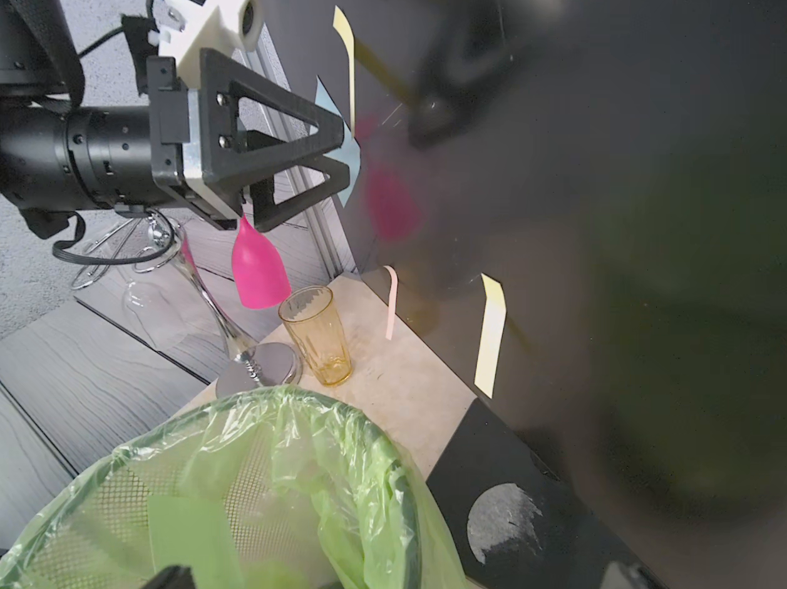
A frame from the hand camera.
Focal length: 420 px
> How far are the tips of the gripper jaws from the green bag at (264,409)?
0.210 m
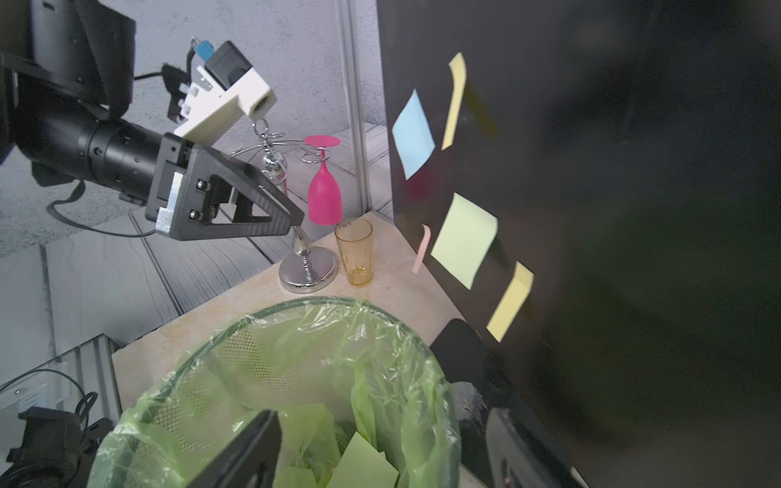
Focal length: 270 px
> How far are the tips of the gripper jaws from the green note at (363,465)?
0.310 m
